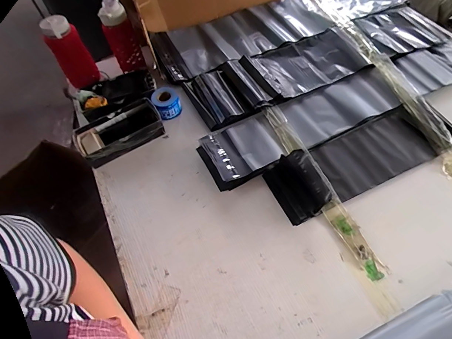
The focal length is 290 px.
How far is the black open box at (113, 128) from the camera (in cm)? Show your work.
Edges: (79, 152), (158, 113)
True size ≈ 24.3 cm
Apparent size = √((158 − 79)² + (152 − 113)²) = 88 px
Depth = focal length × true size / apparent size = 290 × 24.3 / 88 = 80.1 cm
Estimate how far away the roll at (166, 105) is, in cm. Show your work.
Edges: (158, 88), (176, 117)
True size ≈ 9.9 cm
Apparent size = √((176 − 158)² + (117 − 88)²) = 34 px
Depth = focal length × true size / apparent size = 290 × 9.9 / 34 = 84.4 cm
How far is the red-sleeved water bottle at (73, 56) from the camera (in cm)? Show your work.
Edges: (48, 16), (91, 85)
True size ≈ 24.9 cm
Apparent size = √((91 − 48)² + (85 − 16)²) = 81 px
Depth = focal length × true size / apparent size = 290 × 24.9 / 81 = 89.1 cm
